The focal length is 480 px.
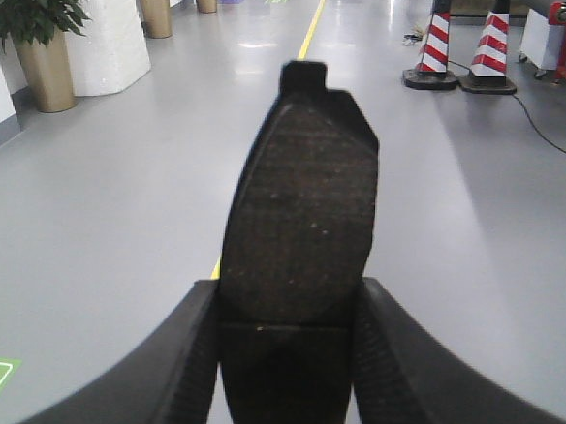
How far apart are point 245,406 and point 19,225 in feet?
7.105

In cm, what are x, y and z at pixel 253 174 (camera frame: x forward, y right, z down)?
(11.7, -0.7, -0.9)

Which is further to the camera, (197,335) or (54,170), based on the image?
(54,170)

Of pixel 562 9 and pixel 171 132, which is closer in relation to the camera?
pixel 562 9

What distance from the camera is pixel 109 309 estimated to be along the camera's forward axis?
1591 millimetres

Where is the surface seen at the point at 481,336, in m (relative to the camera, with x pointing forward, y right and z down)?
(1.483, 0.604, 0.380)

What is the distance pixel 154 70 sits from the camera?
381.6 cm

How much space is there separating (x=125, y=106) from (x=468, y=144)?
2149 mm

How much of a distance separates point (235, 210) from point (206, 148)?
2.530 metres

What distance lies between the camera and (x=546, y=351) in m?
1.429

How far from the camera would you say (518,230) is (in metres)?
1.937

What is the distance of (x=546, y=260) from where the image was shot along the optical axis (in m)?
1.779

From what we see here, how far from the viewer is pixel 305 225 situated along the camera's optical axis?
0.118 meters

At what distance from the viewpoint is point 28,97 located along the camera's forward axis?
311.6 cm

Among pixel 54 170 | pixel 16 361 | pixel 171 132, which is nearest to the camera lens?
pixel 16 361

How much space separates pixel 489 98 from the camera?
319.7 centimetres

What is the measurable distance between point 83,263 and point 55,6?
1710 millimetres

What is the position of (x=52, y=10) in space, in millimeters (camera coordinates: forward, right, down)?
(2669, -1288, -1134)

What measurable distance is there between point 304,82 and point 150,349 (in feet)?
0.233

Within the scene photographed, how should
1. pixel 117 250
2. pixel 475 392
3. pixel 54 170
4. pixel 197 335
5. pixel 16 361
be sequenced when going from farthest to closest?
pixel 54 170 → pixel 117 250 → pixel 16 361 → pixel 197 335 → pixel 475 392

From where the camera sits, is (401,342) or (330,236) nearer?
(401,342)

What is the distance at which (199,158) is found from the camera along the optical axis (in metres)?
2.495

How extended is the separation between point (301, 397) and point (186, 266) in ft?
5.502
